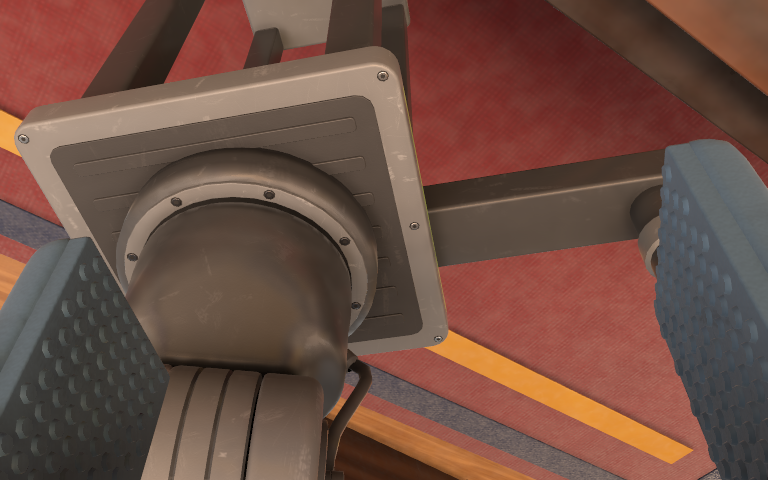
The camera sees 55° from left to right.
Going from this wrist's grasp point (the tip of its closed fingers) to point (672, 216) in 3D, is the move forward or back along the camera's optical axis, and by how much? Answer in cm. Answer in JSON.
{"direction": "back", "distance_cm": 1.8}

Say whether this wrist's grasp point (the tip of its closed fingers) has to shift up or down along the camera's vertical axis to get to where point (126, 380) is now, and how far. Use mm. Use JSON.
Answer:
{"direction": "down", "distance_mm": 19}

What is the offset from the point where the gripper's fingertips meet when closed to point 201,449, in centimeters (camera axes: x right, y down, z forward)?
(-6.3, 6.6, 12.0)

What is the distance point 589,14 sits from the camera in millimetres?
529

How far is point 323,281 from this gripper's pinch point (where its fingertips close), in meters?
0.20

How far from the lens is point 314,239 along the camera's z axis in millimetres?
343

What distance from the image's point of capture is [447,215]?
409mm

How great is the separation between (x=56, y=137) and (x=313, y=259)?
0.14 metres

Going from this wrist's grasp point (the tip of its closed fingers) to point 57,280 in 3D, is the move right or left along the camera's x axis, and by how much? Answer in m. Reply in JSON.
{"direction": "left", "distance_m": 0.052}

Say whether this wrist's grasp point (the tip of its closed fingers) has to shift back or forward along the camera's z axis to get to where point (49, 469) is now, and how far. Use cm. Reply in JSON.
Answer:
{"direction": "back", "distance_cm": 2.7}

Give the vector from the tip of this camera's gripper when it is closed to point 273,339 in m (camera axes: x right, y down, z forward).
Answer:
(-0.047, 0.036, 0.179)

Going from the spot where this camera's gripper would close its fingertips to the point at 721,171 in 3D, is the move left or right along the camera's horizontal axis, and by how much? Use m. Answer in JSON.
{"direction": "right", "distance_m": 0.048}

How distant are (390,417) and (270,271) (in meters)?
1.67

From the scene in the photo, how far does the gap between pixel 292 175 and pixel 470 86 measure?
3.344ft

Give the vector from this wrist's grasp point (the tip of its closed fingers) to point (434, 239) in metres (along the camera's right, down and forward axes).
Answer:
(0.029, -0.007, 0.289)

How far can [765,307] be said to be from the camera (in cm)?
8.5

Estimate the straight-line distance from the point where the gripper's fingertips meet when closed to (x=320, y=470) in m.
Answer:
0.16

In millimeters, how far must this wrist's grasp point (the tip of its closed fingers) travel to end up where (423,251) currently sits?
267

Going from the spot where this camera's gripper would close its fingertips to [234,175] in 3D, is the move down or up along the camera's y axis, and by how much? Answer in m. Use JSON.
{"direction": "up", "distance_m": 0.036}

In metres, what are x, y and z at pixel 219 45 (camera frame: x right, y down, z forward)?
(-0.284, -0.336, 1.264)
